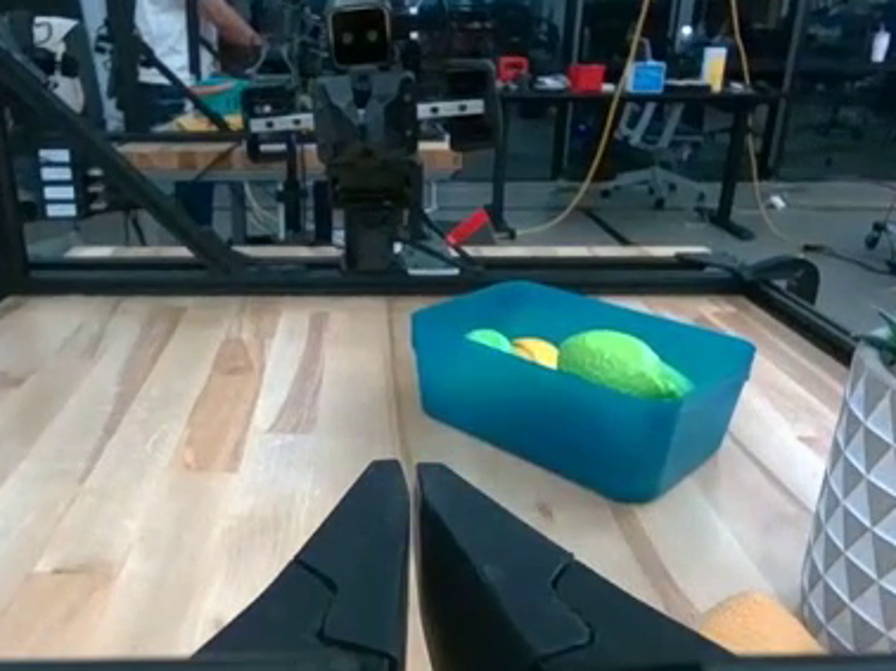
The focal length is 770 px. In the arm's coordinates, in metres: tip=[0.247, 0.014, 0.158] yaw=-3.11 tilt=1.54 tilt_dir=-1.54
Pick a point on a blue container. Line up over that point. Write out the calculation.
Blue container: pixel (624, 444)
Spot straight below the gripper: below the picture
Error right in the picture ≈ 0.134 m
Error up in the picture ≈ 0.273 m
Picture right, in the arm's axes = (cos(yaw), sin(yaw)) = (cos(-3.11), sin(-3.11)) = (-1.000, -0.032)
Picture up, in the arm's axes = (-sin(yaw), cos(yaw)) = (0.032, -1.000)
Move = error right · picture right + error up · picture up = 0.134 · (-1.000, -0.032) + 0.273 · (0.032, -1.000) = (-0.125, -0.277) m
New position = tip + move = (0.247, 0.014) + (-0.125, -0.277) = (0.122, -0.263) m
Distance to move = √((-0.125)² + (-0.277)²) = 0.304 m
Lined up to begin with (within 0.02 m)? 0.304 ≥ 0.02, so no
